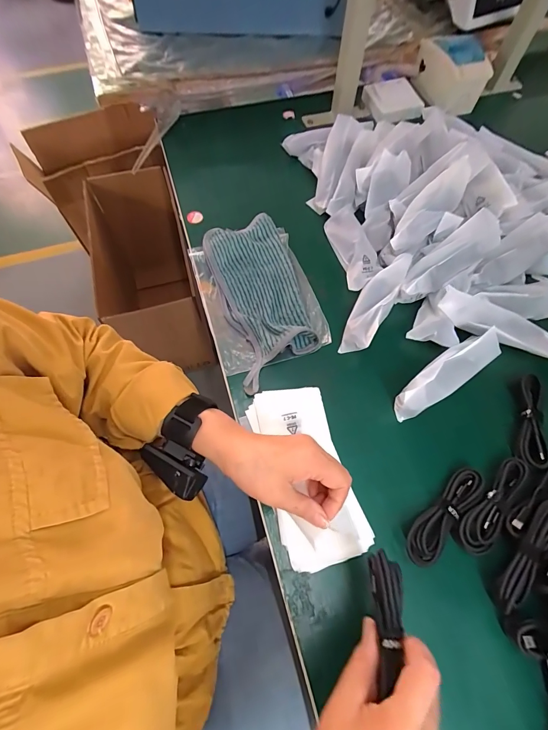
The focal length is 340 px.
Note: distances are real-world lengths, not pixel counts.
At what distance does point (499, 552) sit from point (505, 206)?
0.403 metres

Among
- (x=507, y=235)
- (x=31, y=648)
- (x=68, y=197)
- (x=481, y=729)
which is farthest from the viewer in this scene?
(x=68, y=197)

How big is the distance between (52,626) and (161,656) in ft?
0.265

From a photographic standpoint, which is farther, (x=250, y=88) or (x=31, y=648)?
(x=250, y=88)

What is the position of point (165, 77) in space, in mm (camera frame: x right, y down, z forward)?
(-179, -475, 558)

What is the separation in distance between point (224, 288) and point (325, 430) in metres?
0.234

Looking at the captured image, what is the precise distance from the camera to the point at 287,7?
564 mm

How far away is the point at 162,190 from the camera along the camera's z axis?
1.101 meters

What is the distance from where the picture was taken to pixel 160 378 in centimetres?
33.3

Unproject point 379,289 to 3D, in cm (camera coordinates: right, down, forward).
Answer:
(13.8, -9.9, 44.4)

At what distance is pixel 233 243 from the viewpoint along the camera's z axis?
478 mm

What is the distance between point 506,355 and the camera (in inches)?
17.08

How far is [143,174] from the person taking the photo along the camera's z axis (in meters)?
1.047

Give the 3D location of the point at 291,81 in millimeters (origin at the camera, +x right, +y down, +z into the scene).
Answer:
(31, -509, 605)

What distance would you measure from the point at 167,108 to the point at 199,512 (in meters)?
0.648

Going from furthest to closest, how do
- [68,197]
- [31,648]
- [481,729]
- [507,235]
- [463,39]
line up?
[68,197]
[463,39]
[507,235]
[481,729]
[31,648]

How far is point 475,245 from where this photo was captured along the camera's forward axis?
437 mm

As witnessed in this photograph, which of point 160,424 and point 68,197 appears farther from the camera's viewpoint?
point 68,197

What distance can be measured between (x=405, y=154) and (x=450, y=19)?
371mm

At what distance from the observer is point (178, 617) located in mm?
314

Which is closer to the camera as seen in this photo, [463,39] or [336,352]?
[336,352]

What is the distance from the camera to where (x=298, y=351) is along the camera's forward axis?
0.428 meters

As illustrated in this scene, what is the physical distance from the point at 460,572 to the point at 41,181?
1.473 m
